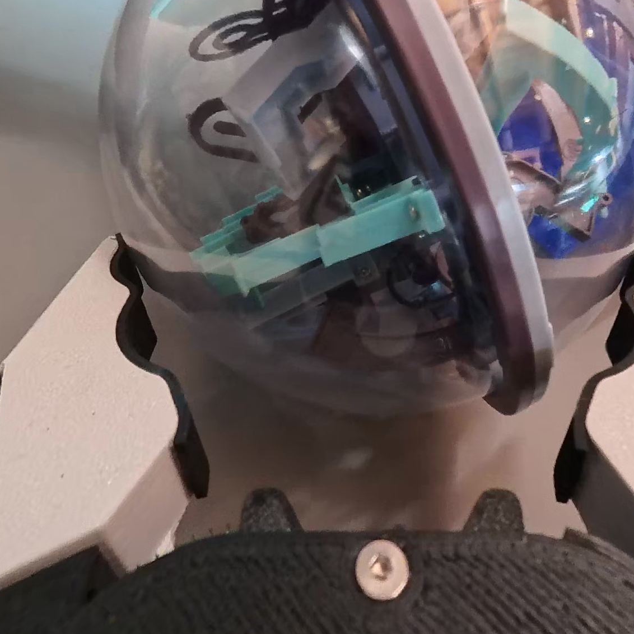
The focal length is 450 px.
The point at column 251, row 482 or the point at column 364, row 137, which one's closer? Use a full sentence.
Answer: Checking the point at column 364, row 137 against the point at column 251, row 482, the one with less depth is the point at column 364, row 137.
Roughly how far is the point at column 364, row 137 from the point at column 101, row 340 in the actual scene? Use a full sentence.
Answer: Measured point to point, the point at column 364, row 137 and the point at column 101, row 340 are 6.2 cm apart.
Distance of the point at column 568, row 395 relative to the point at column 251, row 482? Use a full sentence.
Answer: The distance from the point at column 251, row 482 to the point at column 568, row 395 is 13.8 cm.
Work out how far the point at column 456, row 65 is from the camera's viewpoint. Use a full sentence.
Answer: The depth of the point at column 456, row 65 is 5.8 cm.
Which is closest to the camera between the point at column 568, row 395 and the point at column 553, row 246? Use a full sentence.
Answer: Of the point at column 568, row 395 and the point at column 553, row 246, the lower depth value goes to the point at column 553, row 246.
